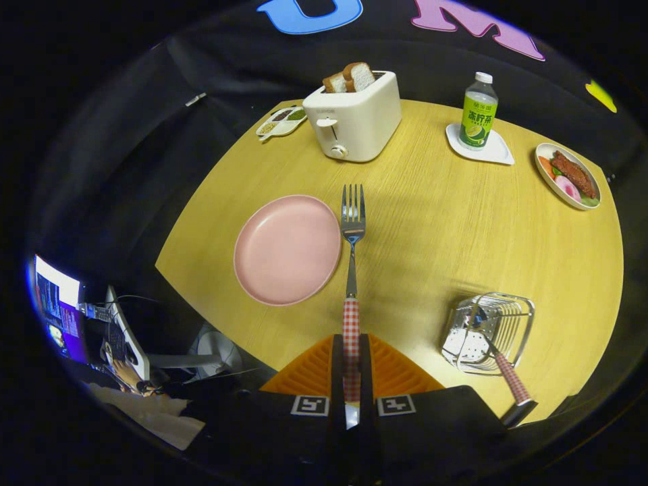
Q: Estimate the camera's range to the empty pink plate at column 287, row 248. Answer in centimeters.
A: 38.0cm.
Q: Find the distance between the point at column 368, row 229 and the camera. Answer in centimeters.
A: 35.4cm.
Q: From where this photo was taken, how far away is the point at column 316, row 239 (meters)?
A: 0.368m.
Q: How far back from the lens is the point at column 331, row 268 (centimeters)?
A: 31.9cm.
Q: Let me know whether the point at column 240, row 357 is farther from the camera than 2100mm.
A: No.
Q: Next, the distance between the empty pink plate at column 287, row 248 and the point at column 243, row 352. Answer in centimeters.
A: 121.5cm.
